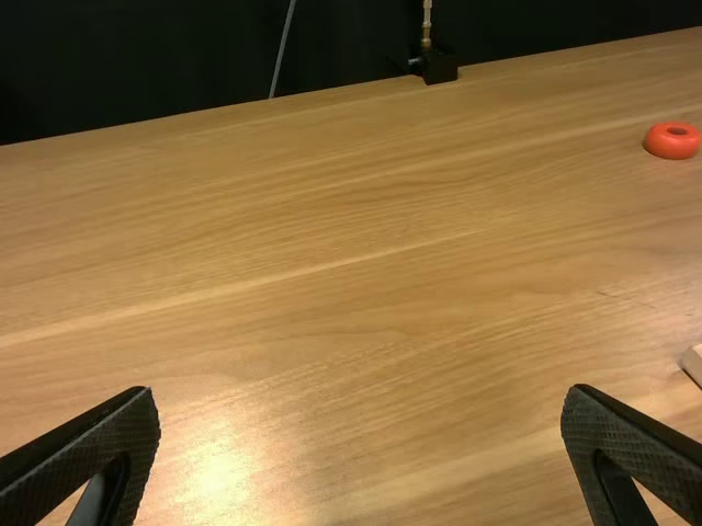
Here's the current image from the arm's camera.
Where along the depth axis is the surface at (358,167), counting from the camera?
Answer:
42.2 centimetres.
Which is more close to camera, the surface at (391,465) or the surface at (464,252)?
Answer:
The surface at (391,465).
In this picture, how far from the camera is the surface at (312,369)?
Answer:
25.2 centimetres.
